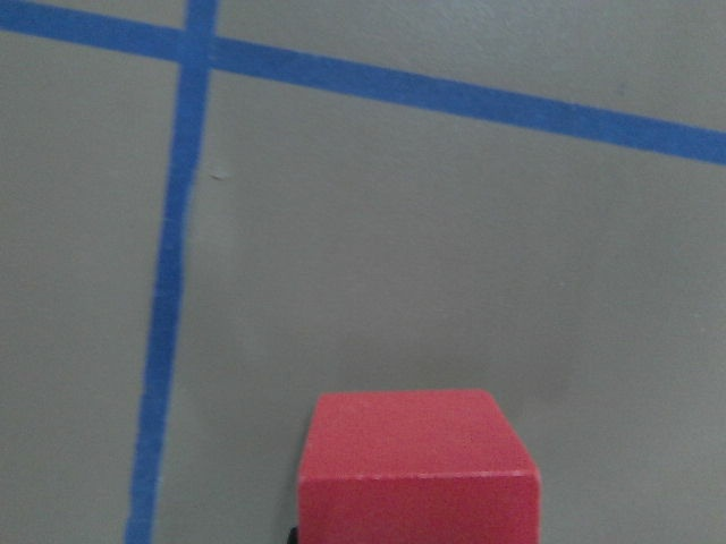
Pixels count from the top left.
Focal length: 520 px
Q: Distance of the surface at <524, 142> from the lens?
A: Approx. 15.8 centimeters
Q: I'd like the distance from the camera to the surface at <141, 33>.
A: Approx. 15.4 centimeters
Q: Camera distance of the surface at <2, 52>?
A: Approx. 15.5 centimeters
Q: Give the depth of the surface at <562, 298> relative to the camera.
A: Approx. 16.4 centimeters
